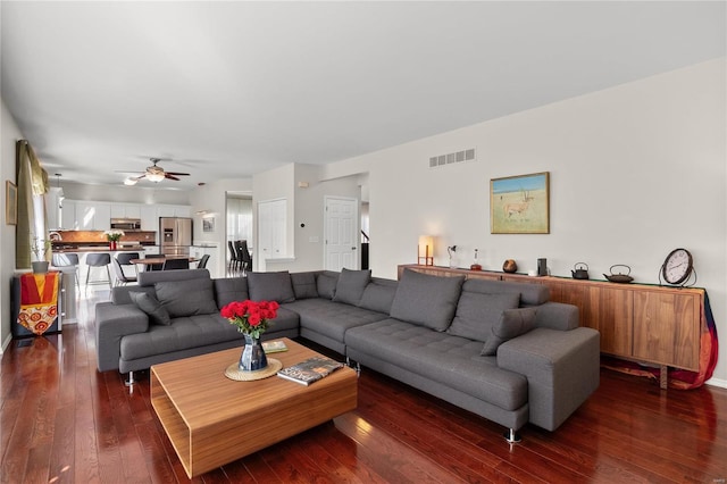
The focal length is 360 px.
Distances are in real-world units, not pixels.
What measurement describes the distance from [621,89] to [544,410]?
323 cm

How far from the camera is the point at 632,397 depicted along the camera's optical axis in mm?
2898

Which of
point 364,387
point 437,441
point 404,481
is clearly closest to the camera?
point 404,481

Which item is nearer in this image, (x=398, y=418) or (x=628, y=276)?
(x=398, y=418)

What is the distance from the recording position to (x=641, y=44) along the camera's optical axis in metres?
2.83

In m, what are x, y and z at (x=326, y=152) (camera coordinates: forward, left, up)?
(6.38, 0.65, 1.58)

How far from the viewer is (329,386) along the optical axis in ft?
7.43

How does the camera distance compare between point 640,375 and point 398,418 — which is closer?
point 398,418

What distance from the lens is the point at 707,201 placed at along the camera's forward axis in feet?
10.2

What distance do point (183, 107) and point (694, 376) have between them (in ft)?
18.6

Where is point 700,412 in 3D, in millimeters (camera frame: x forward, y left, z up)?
(2627, -2452, -1245)

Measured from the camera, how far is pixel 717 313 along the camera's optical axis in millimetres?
3064

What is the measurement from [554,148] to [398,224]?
2.58 m

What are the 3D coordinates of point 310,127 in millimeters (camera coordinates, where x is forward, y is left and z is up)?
(4930, 722, 1560)

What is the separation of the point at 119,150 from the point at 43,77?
10.2 ft

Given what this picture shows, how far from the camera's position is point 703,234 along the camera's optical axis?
3137 mm

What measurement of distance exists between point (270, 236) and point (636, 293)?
6.68 m

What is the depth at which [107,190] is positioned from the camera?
34.0 ft

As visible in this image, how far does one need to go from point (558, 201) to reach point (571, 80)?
49.9 inches

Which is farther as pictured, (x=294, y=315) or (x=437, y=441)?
(x=294, y=315)

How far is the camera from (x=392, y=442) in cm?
224

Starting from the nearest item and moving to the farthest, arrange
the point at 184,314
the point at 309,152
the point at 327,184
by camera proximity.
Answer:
the point at 184,314 < the point at 309,152 < the point at 327,184

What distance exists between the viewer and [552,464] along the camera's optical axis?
2.03 m
